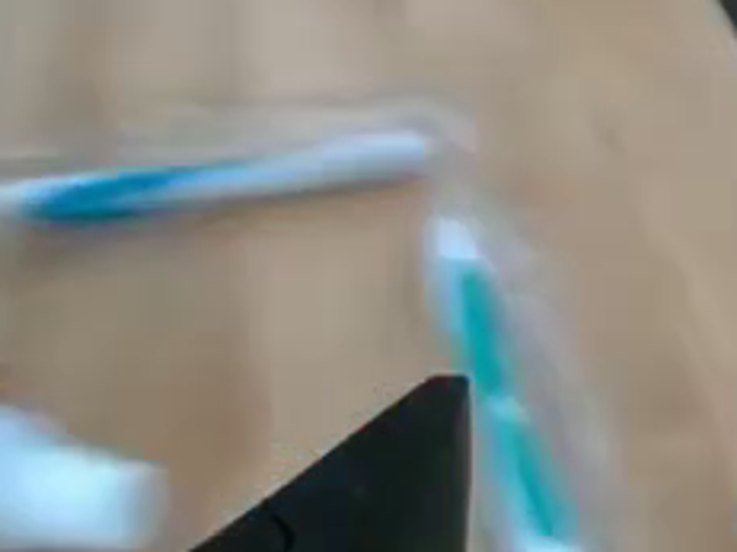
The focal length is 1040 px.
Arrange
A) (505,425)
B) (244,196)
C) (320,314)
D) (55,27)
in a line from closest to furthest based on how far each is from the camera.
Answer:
(505,425)
(320,314)
(244,196)
(55,27)

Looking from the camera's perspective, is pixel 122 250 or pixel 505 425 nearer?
pixel 505 425

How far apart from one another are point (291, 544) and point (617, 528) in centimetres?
13.4

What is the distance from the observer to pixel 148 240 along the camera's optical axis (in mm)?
243

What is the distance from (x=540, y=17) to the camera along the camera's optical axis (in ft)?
1.02

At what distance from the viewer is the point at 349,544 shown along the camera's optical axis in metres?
0.07

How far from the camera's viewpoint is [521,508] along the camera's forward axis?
193 millimetres

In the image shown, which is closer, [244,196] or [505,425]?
[505,425]

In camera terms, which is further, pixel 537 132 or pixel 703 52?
pixel 703 52

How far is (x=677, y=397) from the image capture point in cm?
21.3

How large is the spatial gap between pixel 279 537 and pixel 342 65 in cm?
23.0

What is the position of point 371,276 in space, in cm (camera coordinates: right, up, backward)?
(0.2, 0.0, -23.7)

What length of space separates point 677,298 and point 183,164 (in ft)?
0.40

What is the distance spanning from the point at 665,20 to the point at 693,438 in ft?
0.52

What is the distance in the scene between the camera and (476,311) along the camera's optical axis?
228 mm

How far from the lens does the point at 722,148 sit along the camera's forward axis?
0.886ft

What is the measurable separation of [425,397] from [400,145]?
169 millimetres

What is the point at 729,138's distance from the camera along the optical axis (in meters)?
0.27

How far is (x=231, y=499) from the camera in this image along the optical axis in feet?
0.65

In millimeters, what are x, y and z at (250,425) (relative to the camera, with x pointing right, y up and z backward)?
(-22, -29, -209)

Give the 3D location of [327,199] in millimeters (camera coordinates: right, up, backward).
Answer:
(-9, 19, -254)

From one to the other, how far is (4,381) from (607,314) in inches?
4.94

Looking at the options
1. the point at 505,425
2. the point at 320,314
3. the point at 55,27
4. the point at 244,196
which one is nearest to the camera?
the point at 505,425
